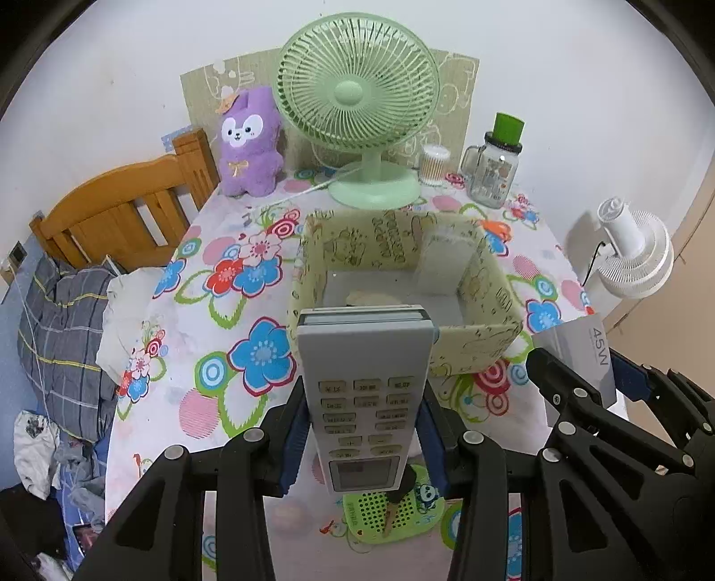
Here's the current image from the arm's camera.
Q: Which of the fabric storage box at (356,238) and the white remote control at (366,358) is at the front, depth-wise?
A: The white remote control.
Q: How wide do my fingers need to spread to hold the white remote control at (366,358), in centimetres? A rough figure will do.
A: 4 cm.
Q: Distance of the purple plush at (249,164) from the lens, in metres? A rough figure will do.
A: 0.42 m.
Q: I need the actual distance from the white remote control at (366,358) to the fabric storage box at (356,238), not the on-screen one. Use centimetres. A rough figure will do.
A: 24 cm.
